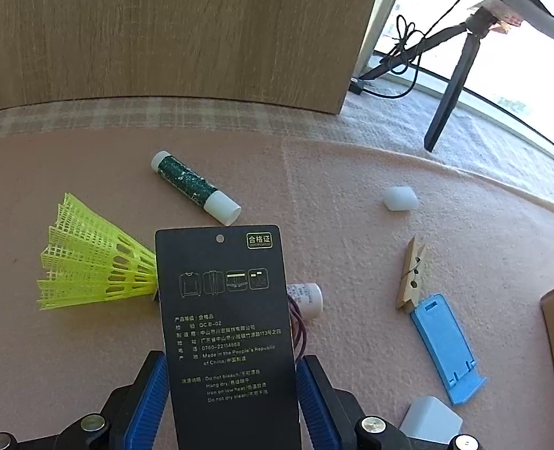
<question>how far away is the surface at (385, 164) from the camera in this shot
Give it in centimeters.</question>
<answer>29.5 cm</answer>
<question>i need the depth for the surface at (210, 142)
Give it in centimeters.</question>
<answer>25.2 cm</answer>
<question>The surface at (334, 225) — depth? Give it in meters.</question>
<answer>0.234 m</answer>
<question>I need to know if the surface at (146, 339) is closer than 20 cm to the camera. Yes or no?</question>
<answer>Yes</answer>
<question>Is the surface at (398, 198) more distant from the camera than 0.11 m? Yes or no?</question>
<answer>Yes</answer>
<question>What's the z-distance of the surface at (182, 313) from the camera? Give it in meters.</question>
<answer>0.109 m</answer>
